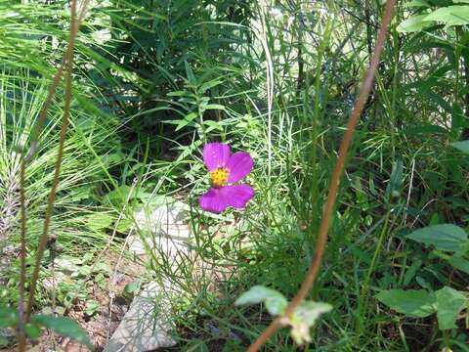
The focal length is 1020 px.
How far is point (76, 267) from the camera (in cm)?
106.1
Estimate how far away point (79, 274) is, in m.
1.066
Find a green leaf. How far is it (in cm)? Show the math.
Pixel: (408, 301)
Edges: (375, 296), (435, 306)
Size in pixels = sqrt((435 - 375)^2 + (306 - 296)^2) = 61 px
Real size: about 5.1 cm
Depth = focal length * real size / size in pixels = 1020 * 5.1 / 61 = 85.3 cm
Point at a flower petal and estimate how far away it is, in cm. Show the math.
Pixel: (237, 195)
Edges: (221, 192), (253, 195)
Size in pixels = sqrt((253 - 221)^2 + (195 - 192)^2) = 32 px
Real size: about 3.0 cm
Depth = focal length * real size / size in pixels = 1020 * 3.0 / 32 = 95.6 cm
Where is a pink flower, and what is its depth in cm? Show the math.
Pixel: (225, 178)
Edges: (223, 210), (226, 144)
Size in pixels = sqrt((226 - 223)^2 + (210 - 144)^2) = 66 px
Real size: about 6.2 cm
Depth = focal length * real size / size in pixels = 1020 * 6.2 / 66 = 95.8 cm
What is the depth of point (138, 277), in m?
1.068
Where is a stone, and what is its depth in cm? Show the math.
Pixel: (161, 229)
Edges: (130, 247), (188, 214)
Size in pixels = sqrt((188 - 130)^2 + (247 - 214)^2) = 67 px
Real size: about 7.2 cm
Depth = focal length * real size / size in pixels = 1020 * 7.2 / 67 = 109.6 cm
